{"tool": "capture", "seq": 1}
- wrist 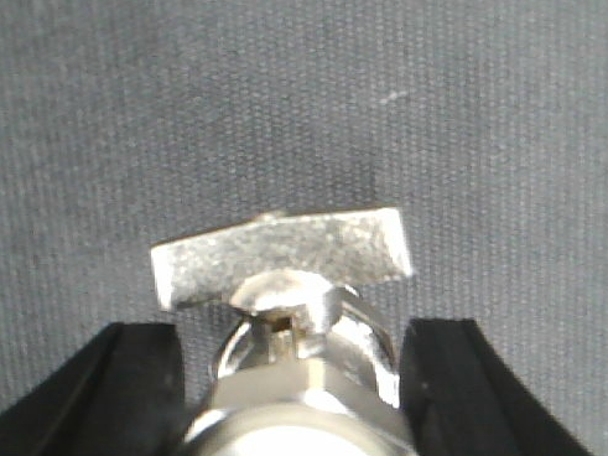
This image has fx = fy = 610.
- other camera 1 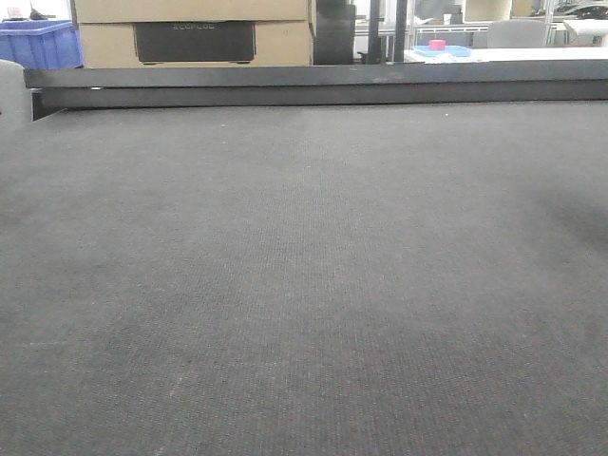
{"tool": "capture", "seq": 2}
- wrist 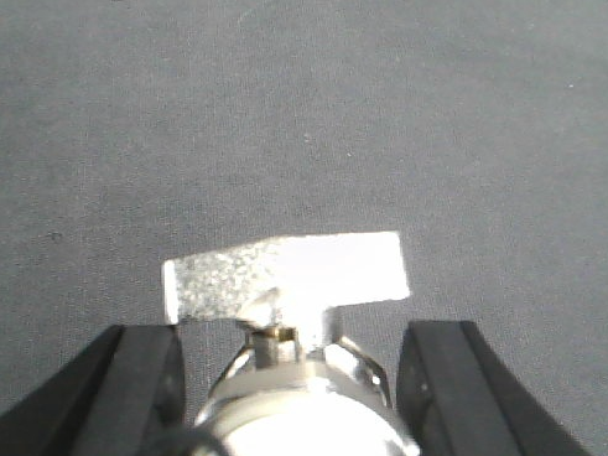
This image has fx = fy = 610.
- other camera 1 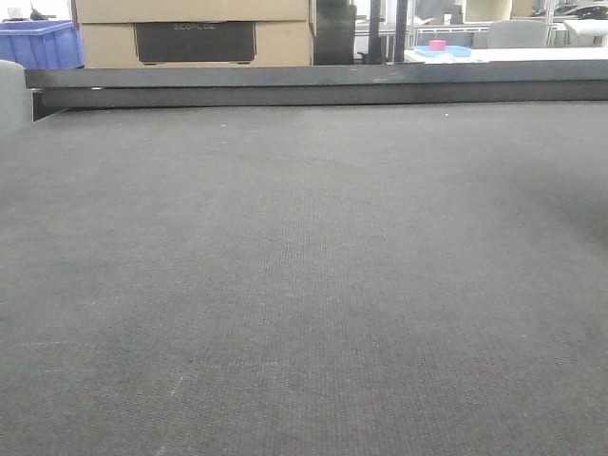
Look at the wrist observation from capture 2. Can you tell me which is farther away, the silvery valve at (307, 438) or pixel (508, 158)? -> pixel (508, 158)
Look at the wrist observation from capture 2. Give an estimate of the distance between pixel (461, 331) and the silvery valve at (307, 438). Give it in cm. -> 3.6
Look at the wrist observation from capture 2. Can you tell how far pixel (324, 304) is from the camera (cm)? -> 10.8
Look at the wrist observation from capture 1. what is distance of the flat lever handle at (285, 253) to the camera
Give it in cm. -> 11.5
